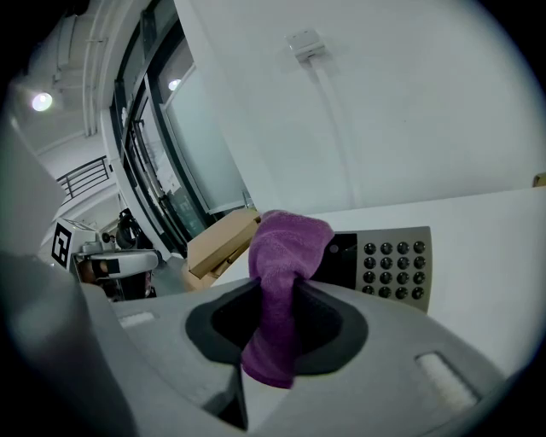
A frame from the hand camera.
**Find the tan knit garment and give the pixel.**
Tan knit garment not found

